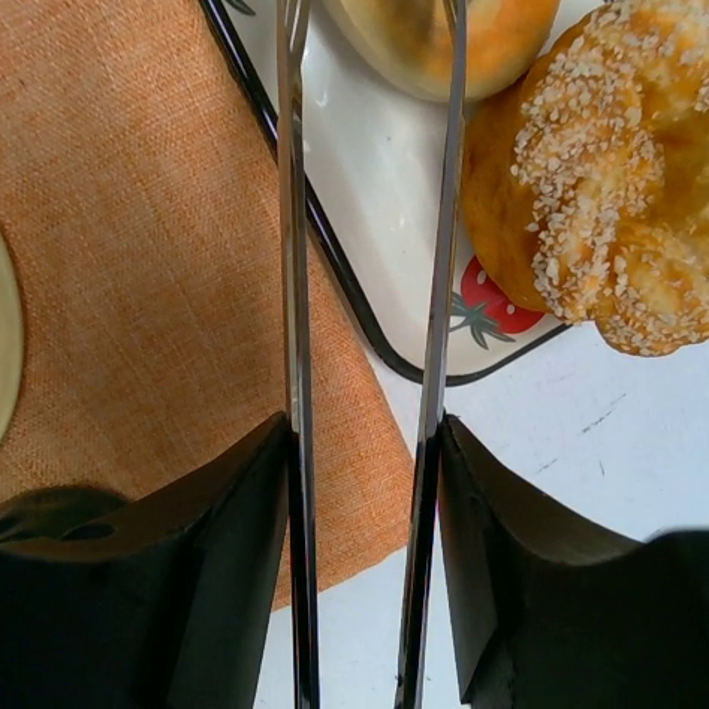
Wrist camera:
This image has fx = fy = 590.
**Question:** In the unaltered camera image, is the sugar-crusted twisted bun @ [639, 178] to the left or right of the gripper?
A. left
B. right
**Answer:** B.

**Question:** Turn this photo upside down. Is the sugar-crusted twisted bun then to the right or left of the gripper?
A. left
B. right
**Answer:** A.

